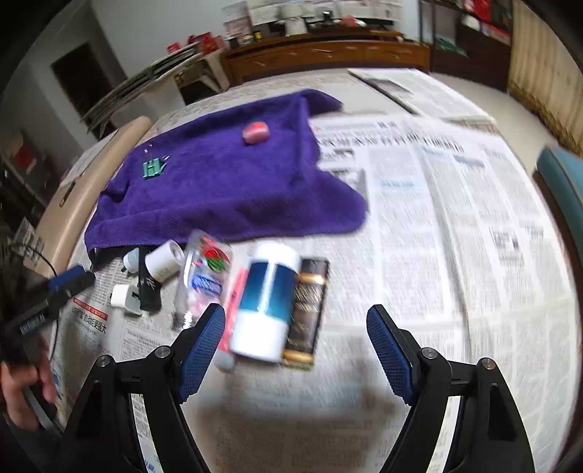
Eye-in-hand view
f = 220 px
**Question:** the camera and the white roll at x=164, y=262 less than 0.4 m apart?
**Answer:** Yes

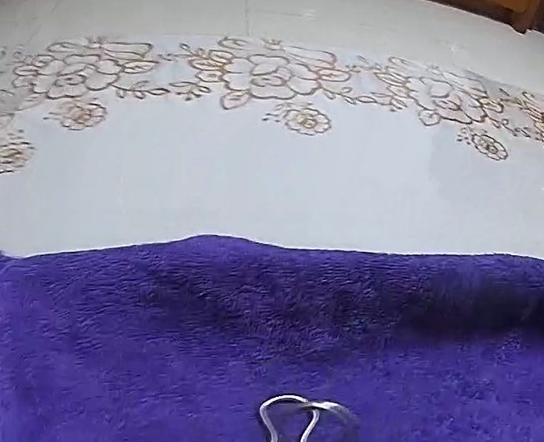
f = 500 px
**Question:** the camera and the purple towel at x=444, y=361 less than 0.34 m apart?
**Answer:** Yes

